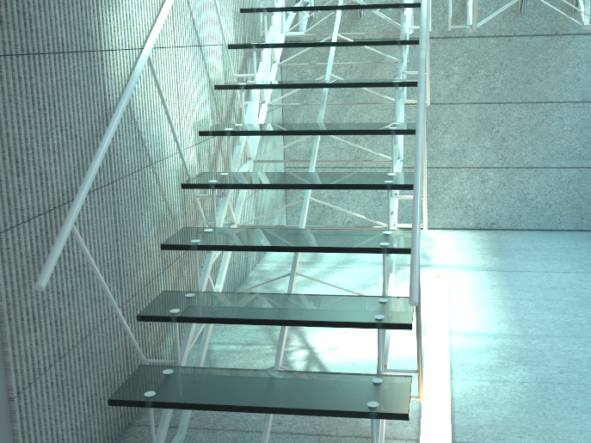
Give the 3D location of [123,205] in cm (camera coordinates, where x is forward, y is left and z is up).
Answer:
(248, 55, 5)

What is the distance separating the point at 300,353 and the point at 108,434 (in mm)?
898

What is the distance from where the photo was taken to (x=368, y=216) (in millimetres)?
4961

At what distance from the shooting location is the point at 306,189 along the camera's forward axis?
2.85 metres

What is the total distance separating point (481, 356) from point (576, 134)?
7.17 feet

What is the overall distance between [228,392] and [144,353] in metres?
0.62

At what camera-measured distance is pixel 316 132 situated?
2.81m

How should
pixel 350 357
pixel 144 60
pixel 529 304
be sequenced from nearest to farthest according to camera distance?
pixel 144 60 → pixel 350 357 → pixel 529 304

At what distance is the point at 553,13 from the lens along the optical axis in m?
4.46

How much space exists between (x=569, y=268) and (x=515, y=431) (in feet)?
5.93

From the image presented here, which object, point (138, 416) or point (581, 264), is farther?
point (581, 264)

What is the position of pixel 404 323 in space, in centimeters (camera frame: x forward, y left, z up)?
(219, -31, -29)

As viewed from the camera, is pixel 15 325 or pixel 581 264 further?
pixel 581 264

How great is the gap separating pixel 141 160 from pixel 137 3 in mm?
531

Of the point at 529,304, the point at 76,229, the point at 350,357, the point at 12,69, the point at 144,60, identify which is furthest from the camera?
the point at 529,304

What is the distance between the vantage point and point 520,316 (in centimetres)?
337

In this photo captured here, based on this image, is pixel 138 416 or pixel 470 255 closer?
pixel 138 416

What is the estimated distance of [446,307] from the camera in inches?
138

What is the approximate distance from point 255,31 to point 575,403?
2606 millimetres

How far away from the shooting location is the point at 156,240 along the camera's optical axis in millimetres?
2768

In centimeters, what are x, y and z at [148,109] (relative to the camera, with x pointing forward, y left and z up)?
(268, 51, 39)

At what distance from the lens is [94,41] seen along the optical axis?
2253 millimetres

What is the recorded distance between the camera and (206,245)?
8.19 feet
